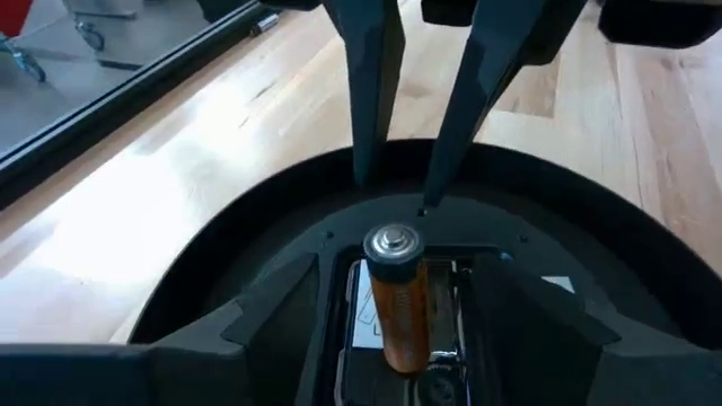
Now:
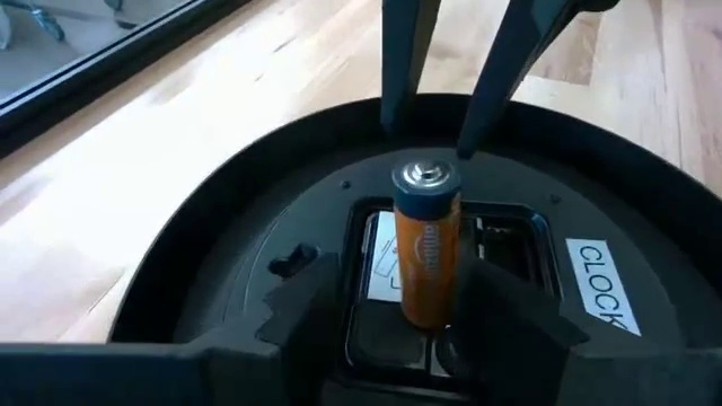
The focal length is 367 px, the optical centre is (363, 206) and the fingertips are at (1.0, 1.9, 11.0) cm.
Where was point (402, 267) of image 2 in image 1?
[383, 321]
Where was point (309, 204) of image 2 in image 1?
[295, 256]
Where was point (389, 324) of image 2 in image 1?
[377, 371]
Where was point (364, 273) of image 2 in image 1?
[349, 321]
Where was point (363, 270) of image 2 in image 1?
[348, 317]
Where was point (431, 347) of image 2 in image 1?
[413, 390]
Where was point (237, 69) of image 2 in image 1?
[221, 116]
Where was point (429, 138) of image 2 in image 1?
[406, 179]
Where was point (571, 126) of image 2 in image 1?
[535, 165]
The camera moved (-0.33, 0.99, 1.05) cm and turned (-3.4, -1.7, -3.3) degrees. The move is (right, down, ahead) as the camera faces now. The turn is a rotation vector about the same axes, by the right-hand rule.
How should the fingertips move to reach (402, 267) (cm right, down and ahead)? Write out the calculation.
In image 1: (383, 321)
Lens distortion: small
Without the rotation = (383, 321) rotated by (3.4, 1.7, 3.3) degrees = (388, 299)
Shift in y = 299 - 267 = 32 px
Pixels from centre = 299 - 206 = 93 px
Depth = (focal length * move down - pixels from centre * move ahead) / shift = (367 * 0.99 - 93 * 1.05) / 32 = (363.33 - 97.65) / 32 = 265.68 / 32 = 8.3 cm
Right of the camera = (x - centre x) * depth / focal length = (402 - 363) * 8.3 / 367 = 0.9 cm
Down from the camera = (y - centre y) * depth / focal length = (267 - 206) * 8.3 / 367 = 1.4 cm
Offset = (right, down, depth) - fingertips = (0.9, 1.4, 8.3) - (1.0, 1.9, 11.0) = (-0.1, -0.5, -2.7) cm
Between the fingers? maybe
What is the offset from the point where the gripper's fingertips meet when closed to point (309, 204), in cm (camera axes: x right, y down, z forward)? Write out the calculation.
In image 1: (295, 256)
Lens distortion: small
Without the rotation = (295, 256) rotated by (3.4, 1.7, 3.3) degrees = (304, 230)
Shift in y = 230 - 204 = 26 px
Pixels from centre = 230 - 206 = 24 px
Depth = (focal length * move down - pixels from centre * move ahead) / shift = (367 * 0.99 - 24 * 1.05) / 26 = (363.33 - 25.2) / 26 = 338.13 / 26 = 13.0 cm
Right of the camera = (x - centre x) * depth / focal length = (309 - 363) * 13.0 / 367 = -1.9 cm
Down from the camera = (y - centre y) * depth / focal length = (204 - 206) * 13.0 / 367 = -0.1 cm
Offset = (right, down, depth) - fingertips = (-1.9, -0.1, 13.0) - (1.0, 1.9, 11.0) = (-2.9, -2.0, 2.0) cm
Between the fingers? no
